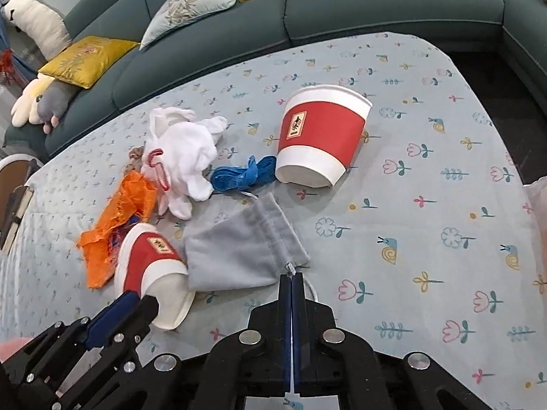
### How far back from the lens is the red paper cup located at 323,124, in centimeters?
Roughly 21.0 centimeters.

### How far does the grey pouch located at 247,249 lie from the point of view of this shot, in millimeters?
214 millimeters, roughly.

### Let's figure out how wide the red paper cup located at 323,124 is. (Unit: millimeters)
Around 68 millimeters across.

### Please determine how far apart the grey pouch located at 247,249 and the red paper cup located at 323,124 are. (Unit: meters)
Around 0.117 meters, point to point.

